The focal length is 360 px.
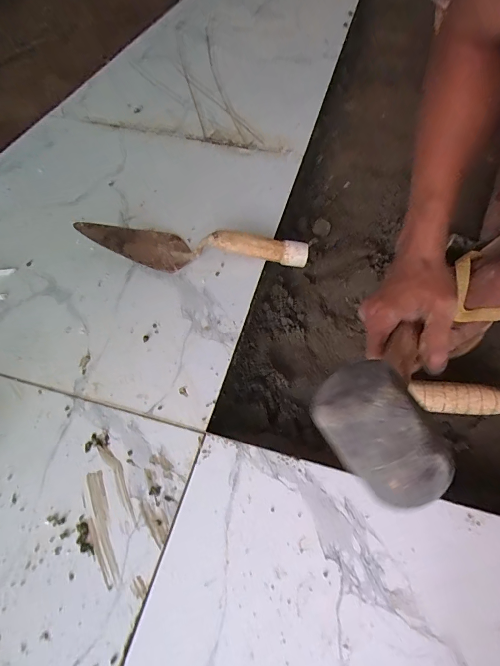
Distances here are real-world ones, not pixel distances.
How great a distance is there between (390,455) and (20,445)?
13.20 inches

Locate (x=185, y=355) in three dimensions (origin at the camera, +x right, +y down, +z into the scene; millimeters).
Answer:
(-72, 25, 407)

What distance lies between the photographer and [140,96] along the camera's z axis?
91.1 centimetres

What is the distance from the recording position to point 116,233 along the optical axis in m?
0.467

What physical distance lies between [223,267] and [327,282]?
15.9cm

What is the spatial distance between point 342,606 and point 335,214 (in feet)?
1.754

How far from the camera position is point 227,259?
485 mm

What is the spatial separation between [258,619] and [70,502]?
0.184 m

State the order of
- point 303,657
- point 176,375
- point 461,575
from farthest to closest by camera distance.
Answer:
1. point 176,375
2. point 461,575
3. point 303,657

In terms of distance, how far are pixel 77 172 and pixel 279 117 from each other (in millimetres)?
799

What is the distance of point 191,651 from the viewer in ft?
0.874

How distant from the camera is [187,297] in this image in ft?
1.484

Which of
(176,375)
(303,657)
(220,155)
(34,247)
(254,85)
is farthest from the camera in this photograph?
(254,85)

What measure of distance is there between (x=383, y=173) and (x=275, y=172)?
19.9cm

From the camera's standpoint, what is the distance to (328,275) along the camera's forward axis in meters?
0.545

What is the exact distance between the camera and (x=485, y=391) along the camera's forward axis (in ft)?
1.278

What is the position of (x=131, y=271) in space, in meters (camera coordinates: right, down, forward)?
(-0.155, -0.081, 0.478)

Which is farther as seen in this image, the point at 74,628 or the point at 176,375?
the point at 176,375

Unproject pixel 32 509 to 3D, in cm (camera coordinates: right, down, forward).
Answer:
(-19.0, 15.4, 31.8)

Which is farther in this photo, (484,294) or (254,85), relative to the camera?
(254,85)

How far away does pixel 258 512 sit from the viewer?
0.319 metres

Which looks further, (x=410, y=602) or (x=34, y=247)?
(x=34, y=247)

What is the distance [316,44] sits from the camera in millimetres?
1196
